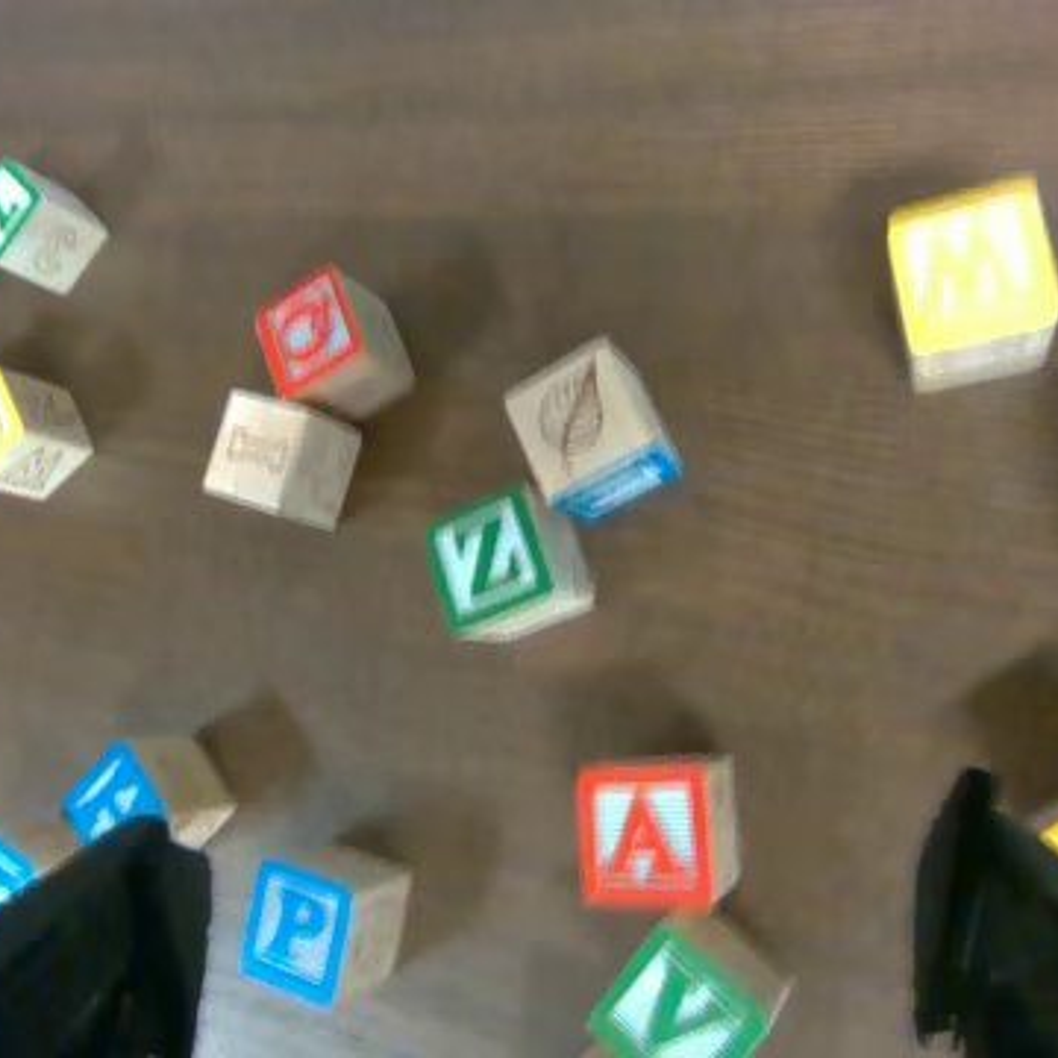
Q1. is the red-lettered cube near (x=327, y=327) narrow enough for a gripper opening of 5 cm?
A1. yep

Q2. Which way must the red-lettered cube near (x=327, y=327) move to be centred horizontally in the photo, right or left?
A2. right

